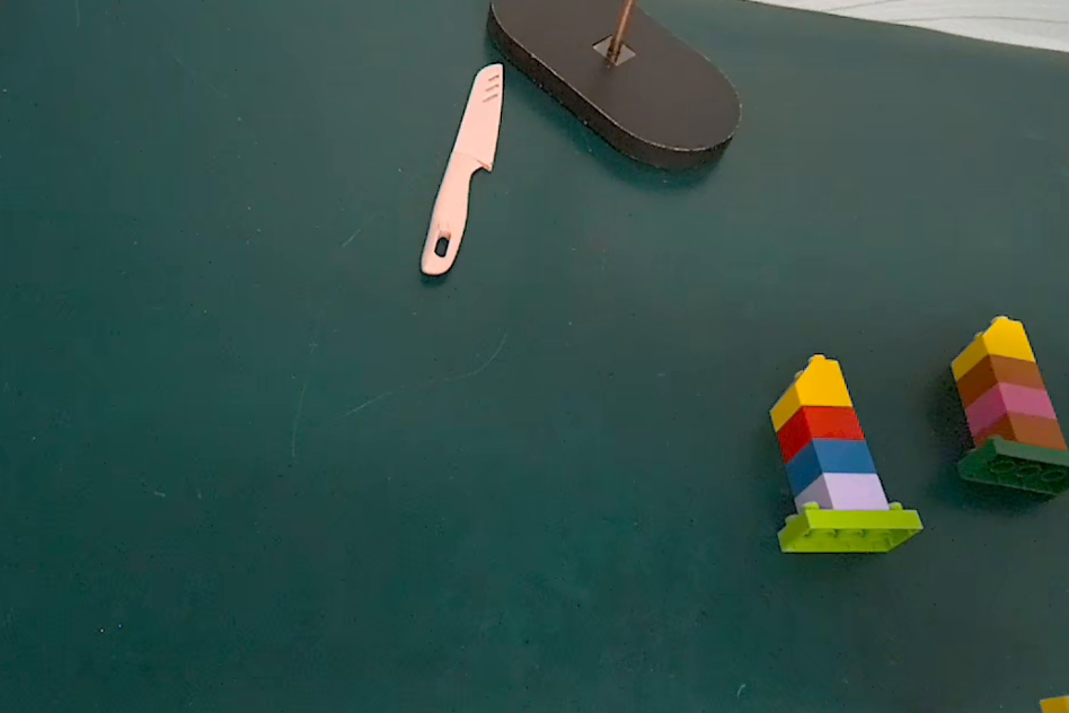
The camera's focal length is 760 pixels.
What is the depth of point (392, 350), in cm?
42.4
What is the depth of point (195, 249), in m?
0.439
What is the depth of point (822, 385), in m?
0.421
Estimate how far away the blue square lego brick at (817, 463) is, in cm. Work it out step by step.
Actual size ≈ 4.2 cm
Edges: (787, 474), (867, 448)
Apparent size = √((867 - 787)² + (474 - 448)²) = 84 px
Distance from the camera = focal length × actual size / apparent size = 760 × 4.2 / 84 = 38.0 cm
